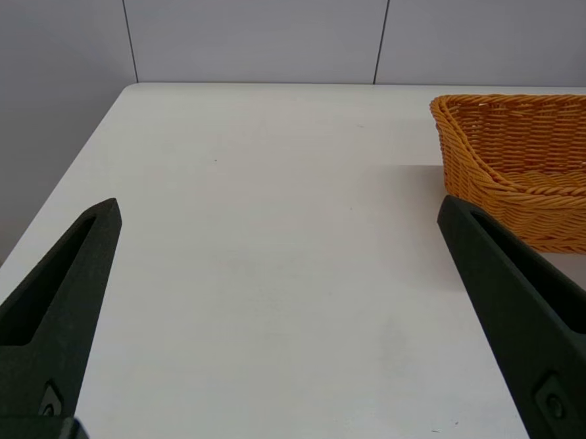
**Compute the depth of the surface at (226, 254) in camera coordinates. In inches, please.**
15.1 inches or so.

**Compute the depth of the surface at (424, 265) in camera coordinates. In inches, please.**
15.6 inches or so.

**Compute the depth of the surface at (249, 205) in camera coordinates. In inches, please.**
17.4 inches or so.

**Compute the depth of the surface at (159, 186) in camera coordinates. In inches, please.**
17.9 inches or so.

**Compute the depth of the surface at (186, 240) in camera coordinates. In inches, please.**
15.5 inches or so.

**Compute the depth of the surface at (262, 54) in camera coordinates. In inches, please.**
25.8 inches or so.

